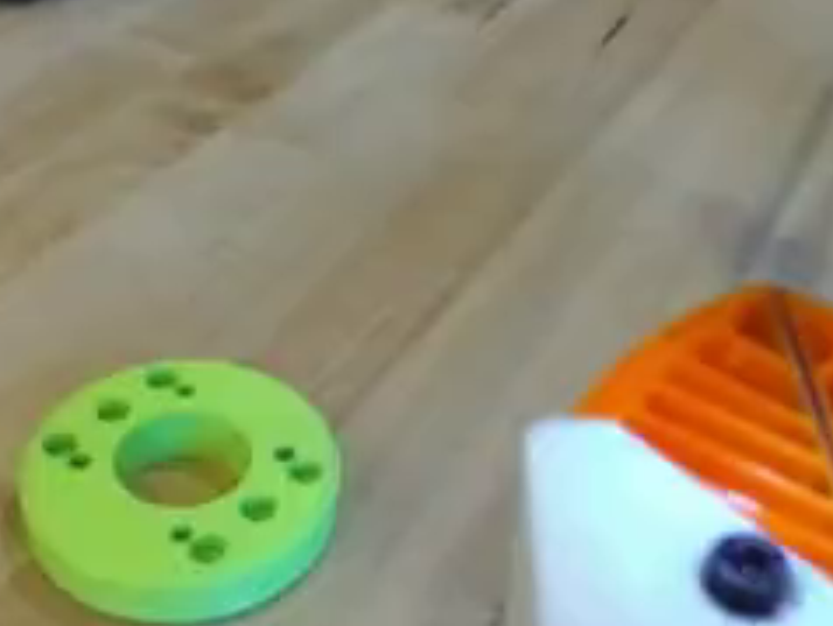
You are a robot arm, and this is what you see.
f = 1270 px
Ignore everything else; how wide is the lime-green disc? 8.6 cm
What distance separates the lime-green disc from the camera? 37.6 cm
